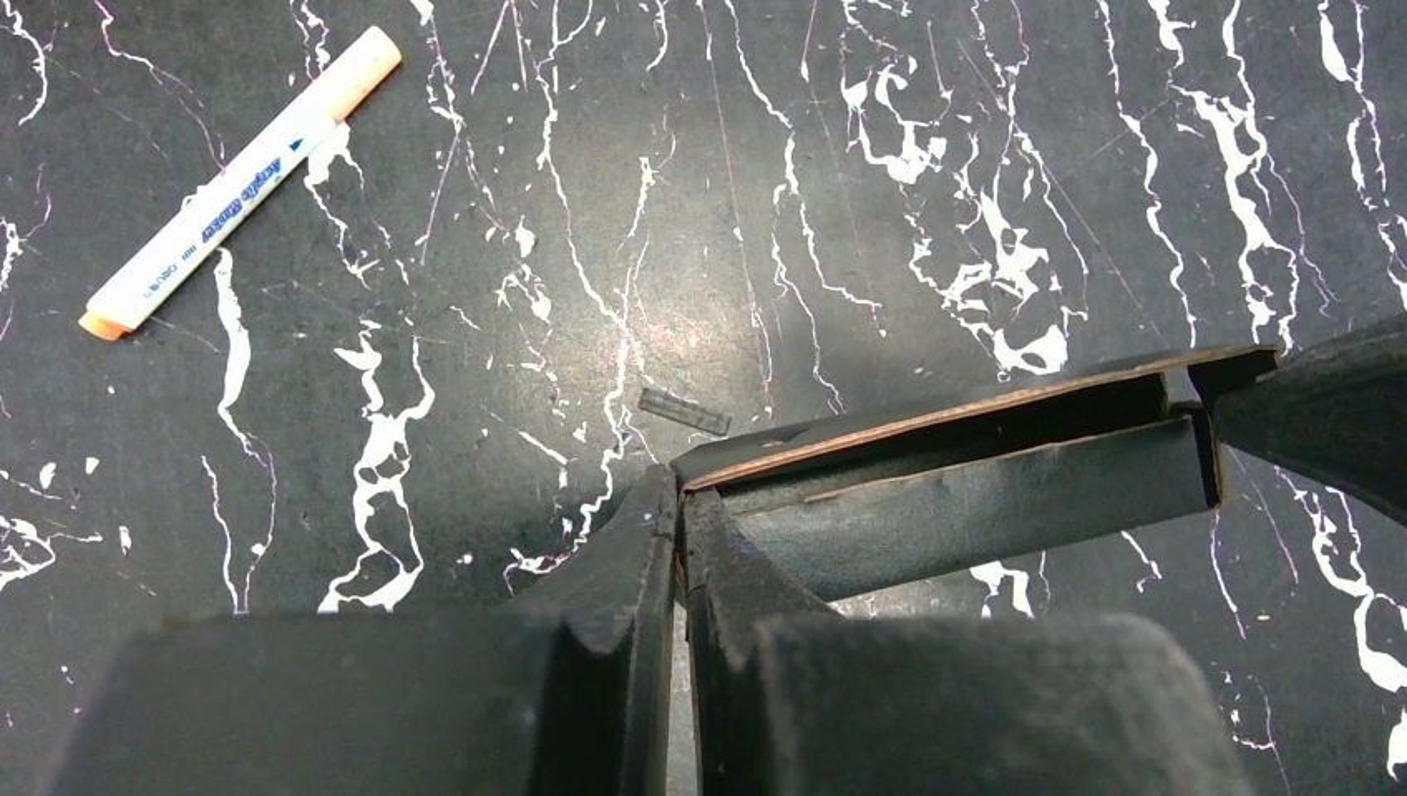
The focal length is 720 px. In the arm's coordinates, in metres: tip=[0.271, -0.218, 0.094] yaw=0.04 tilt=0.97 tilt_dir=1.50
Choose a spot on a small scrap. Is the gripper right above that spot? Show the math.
Small scrap: pixel (661, 405)
Where the gripper would land: (643, 481)
Gap right in the image: about 0.006 m
Gap up in the image: about 0.025 m
Image right, in the arm's axes = (cos(yaw), sin(yaw)) = (cos(0.04), sin(0.04)) = (0.999, 0.040)
Image up, in the arm's axes = (-sin(yaw), cos(yaw)) = (-0.040, 0.999)
Move = gap right * image right + gap up * image up = 0.006 * (0.999, 0.040) + 0.025 * (-0.040, 0.999) = (0.005, 0.025) m
New position = tip + move = (0.271, -0.218) + (0.005, 0.025) = (0.276, -0.193) m
Length of the move = sqrt(0.005^2 + 0.025^2) = 0.025 m
Lined up (within 0.02 m)? 0.025 >= 0.02, so no
